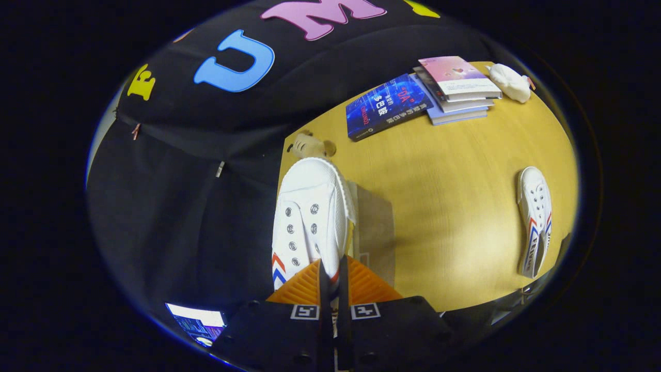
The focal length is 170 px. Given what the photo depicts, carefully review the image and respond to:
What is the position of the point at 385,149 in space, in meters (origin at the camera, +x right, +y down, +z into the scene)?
(0.136, -0.135, 0.435)

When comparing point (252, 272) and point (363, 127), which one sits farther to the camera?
point (252, 272)

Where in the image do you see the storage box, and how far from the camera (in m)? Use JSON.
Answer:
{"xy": [374, 232], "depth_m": 0.270}

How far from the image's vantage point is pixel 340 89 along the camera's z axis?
597 millimetres

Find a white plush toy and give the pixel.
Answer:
[510,81]

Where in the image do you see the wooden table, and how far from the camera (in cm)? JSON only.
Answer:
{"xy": [454, 206], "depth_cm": 28.3}

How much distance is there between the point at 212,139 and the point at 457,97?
115.4 centimetres

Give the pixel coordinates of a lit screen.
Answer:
(199, 320)

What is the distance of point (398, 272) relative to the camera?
31.6cm

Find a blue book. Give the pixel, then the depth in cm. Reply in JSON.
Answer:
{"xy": [387, 106], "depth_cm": 39.3}

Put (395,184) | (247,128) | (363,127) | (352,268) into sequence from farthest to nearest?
(247,128) → (363,127) → (395,184) → (352,268)

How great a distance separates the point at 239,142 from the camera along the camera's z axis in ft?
2.888

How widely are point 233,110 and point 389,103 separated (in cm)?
72.7

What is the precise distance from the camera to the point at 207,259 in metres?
0.677

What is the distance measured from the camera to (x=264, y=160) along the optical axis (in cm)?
105.9

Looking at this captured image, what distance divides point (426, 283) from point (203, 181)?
3.854ft

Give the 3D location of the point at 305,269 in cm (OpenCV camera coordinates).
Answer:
(-2.3, 6.8, 11.7)

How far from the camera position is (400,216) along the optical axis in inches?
14.10

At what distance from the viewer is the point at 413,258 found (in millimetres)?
308

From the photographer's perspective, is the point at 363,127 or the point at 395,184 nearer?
the point at 395,184

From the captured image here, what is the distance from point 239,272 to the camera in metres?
0.776

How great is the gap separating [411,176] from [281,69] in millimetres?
654

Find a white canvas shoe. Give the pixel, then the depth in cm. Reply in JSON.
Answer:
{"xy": [310, 217], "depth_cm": 14.5}
